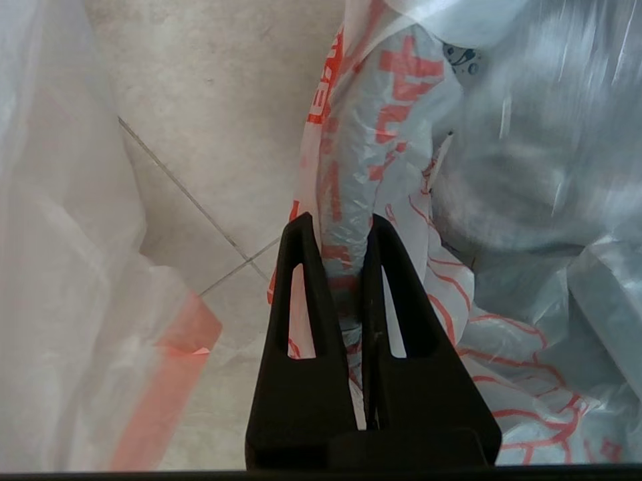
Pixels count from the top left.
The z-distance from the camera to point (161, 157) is thirty-seven centimetres.
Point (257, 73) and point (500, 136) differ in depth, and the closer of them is point (500, 136).
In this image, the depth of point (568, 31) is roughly twenty-two centimetres.
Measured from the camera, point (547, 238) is twenty-four centimetres away.
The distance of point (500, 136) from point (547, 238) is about six centimetres.
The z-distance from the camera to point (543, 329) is twenty-three centimetres.
